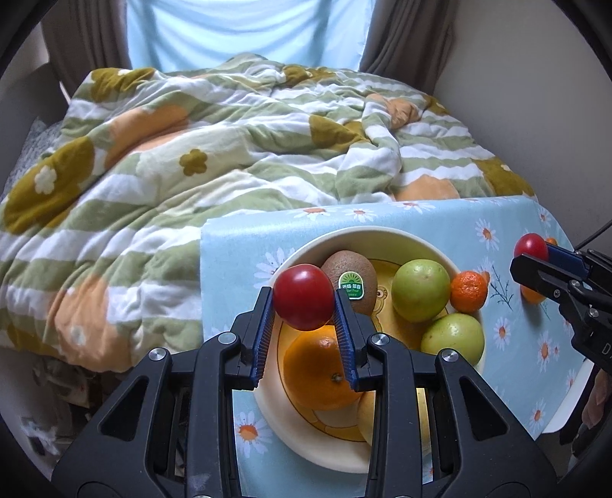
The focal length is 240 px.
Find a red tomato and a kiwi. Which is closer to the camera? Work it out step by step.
Red tomato: pixel (302, 293), depth ≈ 10.4 cm
Kiwi: pixel (343, 263), depth ≈ 16.9 cm
Depths: 10.4 < 16.9
Answer: red tomato
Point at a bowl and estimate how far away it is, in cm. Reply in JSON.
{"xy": [317, 431], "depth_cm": 12.5}
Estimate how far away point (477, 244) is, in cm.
24.8
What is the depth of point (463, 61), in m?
0.758
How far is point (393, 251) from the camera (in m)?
0.201
